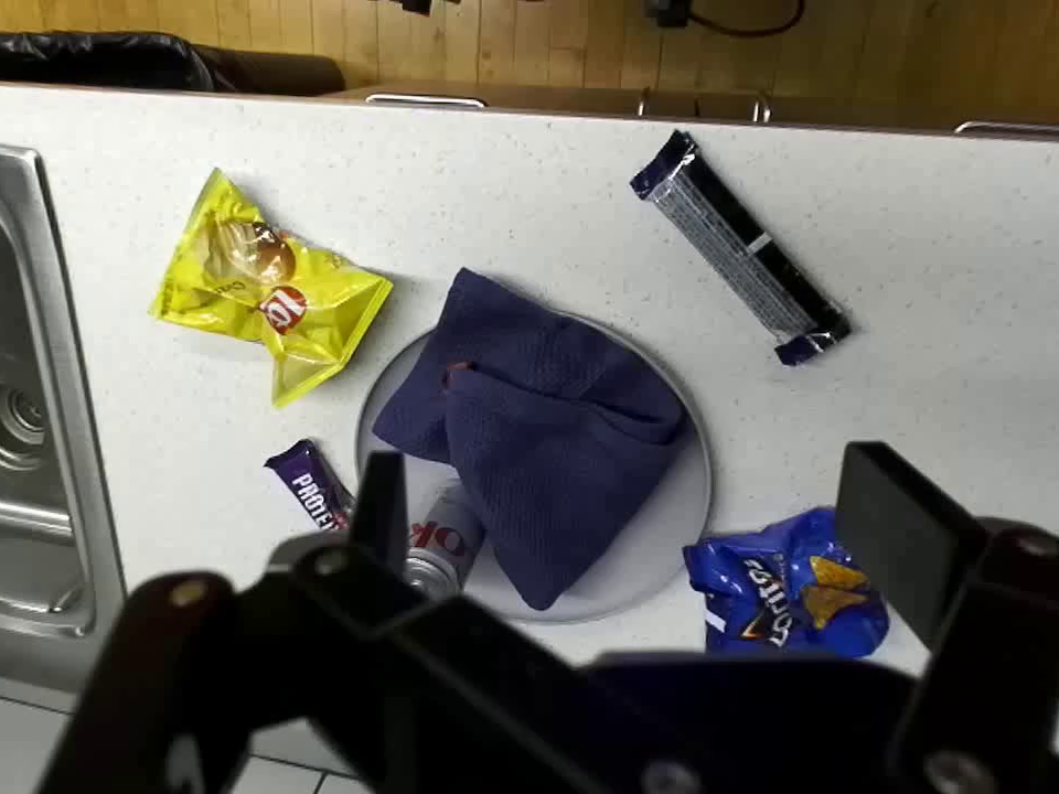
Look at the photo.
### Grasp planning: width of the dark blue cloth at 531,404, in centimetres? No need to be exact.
19 centimetres

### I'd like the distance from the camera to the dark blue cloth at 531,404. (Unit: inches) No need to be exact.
21 inches

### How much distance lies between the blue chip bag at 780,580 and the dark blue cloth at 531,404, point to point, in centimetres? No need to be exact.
21 centimetres

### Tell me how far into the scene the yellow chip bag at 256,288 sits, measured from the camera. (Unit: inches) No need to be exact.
22 inches

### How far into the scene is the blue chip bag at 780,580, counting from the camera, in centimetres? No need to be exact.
55 centimetres

